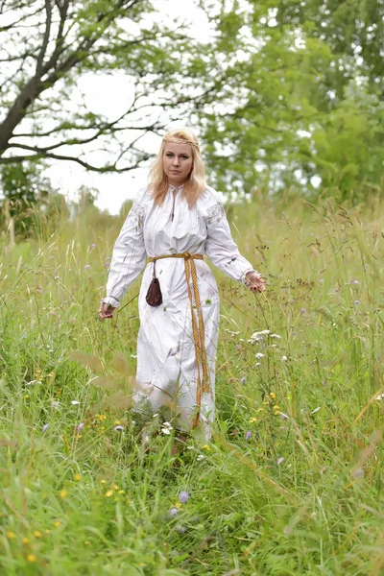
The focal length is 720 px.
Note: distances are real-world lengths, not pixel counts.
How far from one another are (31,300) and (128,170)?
6.73 meters

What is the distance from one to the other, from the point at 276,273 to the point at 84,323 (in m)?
2.20

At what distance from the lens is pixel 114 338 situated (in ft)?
14.8

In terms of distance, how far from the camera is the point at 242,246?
21.2ft

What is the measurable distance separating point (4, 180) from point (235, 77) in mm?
3689

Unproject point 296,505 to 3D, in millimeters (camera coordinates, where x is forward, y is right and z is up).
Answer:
(2459, 354, -739)

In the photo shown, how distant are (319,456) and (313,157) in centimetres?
901

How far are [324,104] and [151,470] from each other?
57.9 feet

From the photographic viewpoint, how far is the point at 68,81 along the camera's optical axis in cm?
1050

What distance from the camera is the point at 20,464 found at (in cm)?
221

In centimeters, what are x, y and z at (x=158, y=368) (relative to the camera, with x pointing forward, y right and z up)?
(359, -16, -40)

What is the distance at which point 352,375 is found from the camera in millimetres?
3092

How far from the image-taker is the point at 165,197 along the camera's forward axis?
12.4 ft

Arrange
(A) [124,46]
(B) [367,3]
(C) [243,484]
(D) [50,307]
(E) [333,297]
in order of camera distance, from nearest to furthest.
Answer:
(C) [243,484]
(D) [50,307]
(E) [333,297]
(A) [124,46]
(B) [367,3]

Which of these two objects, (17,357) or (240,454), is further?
(17,357)

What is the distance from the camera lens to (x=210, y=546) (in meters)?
2.65

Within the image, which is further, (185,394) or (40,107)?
(40,107)

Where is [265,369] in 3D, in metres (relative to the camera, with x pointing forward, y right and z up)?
(3.17, 0.32, -0.36)

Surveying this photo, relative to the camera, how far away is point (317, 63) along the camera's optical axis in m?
18.7

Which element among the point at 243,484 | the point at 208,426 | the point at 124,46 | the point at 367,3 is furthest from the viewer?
the point at 367,3

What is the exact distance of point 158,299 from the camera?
11.9 feet

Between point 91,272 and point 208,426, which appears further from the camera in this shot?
point 91,272

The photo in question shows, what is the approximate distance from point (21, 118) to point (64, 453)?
8.93 m
